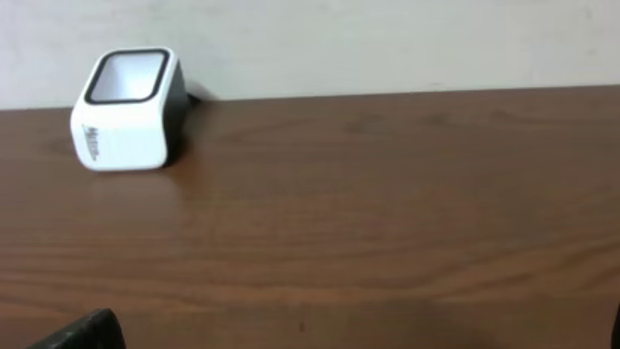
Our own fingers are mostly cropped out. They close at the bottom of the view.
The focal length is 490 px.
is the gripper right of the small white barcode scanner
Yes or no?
yes
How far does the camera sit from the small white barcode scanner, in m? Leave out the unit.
0.445
